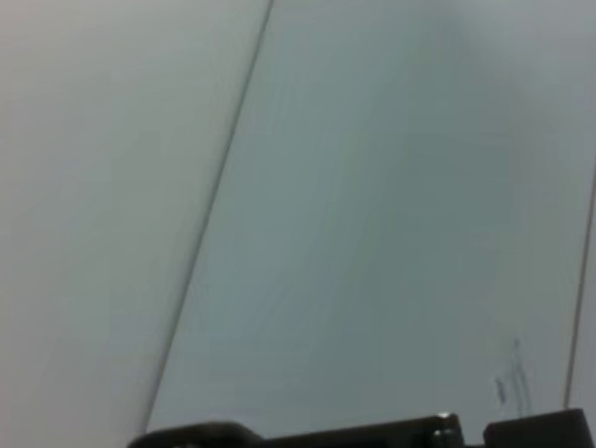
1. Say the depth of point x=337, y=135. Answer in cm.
About 85.3 cm.
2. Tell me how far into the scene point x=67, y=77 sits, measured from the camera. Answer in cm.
About 87.5 cm.
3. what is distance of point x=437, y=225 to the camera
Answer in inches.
About 28.1 in.
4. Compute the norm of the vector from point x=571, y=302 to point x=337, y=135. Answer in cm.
About 31.7 cm.
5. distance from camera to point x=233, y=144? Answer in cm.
About 97.5 cm.
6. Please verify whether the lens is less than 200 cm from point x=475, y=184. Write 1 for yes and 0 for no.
1
